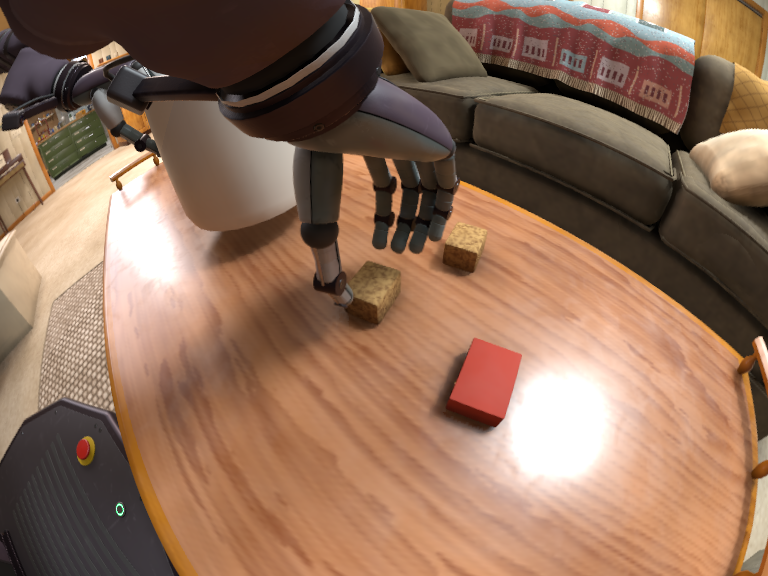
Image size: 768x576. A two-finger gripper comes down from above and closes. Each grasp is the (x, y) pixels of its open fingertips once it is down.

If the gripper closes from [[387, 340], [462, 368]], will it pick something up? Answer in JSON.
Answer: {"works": false, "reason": "finger_hits_object"}

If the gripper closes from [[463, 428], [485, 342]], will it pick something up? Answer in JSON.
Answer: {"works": true}

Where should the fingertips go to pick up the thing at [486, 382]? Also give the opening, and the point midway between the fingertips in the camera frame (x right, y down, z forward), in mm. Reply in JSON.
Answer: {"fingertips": [[444, 370], [521, 398]], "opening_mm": 62, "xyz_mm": [73, 71, 205]}

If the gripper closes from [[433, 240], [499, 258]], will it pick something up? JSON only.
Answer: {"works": true}

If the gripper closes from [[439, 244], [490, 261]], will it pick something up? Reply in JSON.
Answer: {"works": true}

